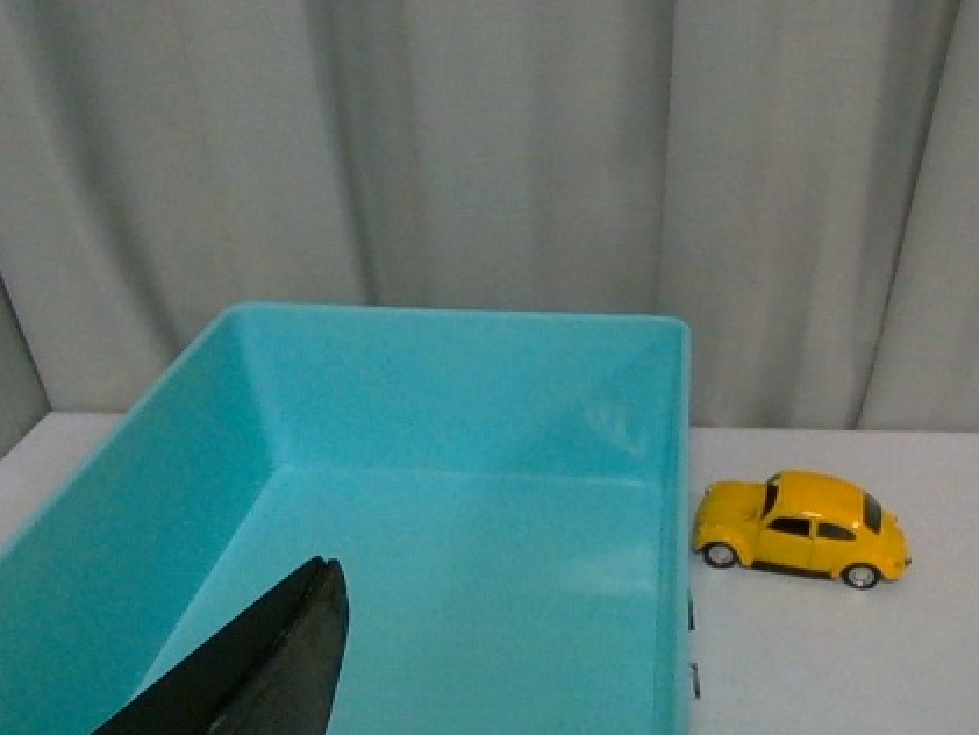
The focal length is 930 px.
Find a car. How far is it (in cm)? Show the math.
Pixel: (812, 524)
Edges: (798, 570), (813, 474)
Apparent span = sqrt((813 - 798)^2 + (570 - 474)^2) = 97 px
Real span: about 4.8 cm
Distance from the camera = focal length * real span / apparent span = 930 * 4.8 / 97 = 46.0 cm
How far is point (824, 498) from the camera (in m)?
0.45
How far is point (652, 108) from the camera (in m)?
0.47
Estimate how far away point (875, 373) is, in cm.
55.0
